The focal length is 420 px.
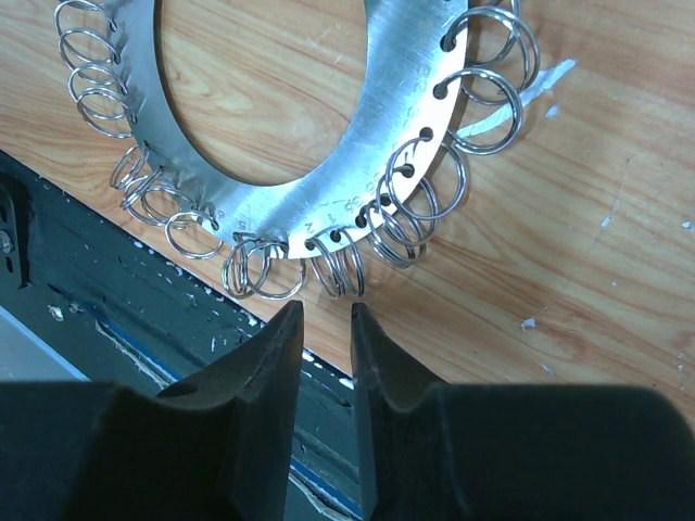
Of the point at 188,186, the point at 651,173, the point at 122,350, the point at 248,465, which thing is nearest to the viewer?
the point at 248,465

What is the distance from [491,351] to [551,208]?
0.049m

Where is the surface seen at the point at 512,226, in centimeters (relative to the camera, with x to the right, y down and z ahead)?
(4.7, -0.9, 11.9)

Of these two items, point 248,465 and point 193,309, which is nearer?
point 248,465

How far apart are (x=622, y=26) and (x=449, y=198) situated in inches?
2.19

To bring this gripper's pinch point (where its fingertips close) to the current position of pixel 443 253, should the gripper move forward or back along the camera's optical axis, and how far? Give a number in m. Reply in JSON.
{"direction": "back", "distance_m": 0.018}

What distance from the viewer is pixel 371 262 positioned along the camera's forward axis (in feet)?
0.472

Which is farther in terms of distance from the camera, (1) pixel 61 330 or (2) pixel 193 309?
(1) pixel 61 330

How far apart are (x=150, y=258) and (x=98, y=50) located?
91mm

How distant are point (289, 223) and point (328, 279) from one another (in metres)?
0.025

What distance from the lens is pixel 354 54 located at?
0.123m

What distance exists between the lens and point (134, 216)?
0.645 feet

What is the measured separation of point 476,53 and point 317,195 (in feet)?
0.208

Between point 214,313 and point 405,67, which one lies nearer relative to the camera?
point 405,67

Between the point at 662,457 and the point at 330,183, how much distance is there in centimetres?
11.7

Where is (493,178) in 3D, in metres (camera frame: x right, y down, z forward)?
(0.041, -0.022, 0.117)

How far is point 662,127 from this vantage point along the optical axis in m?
0.096

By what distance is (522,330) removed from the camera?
0.416ft

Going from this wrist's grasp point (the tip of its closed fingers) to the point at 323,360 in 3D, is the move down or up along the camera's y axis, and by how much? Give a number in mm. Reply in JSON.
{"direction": "down", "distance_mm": 22}

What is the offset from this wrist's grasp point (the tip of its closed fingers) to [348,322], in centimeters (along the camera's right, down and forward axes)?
(0.8, 0.5, 0.8)

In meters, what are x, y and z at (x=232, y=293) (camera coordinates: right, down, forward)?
(-0.048, 0.015, 0.181)

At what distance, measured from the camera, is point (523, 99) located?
107 millimetres

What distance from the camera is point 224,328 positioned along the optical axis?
19.2cm

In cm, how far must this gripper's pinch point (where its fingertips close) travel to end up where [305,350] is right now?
3.1

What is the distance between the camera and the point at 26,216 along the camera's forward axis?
237 millimetres

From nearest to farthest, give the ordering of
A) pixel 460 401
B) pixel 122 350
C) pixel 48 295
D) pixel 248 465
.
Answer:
pixel 460 401 → pixel 248 465 → pixel 122 350 → pixel 48 295

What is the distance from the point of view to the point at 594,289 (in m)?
0.114
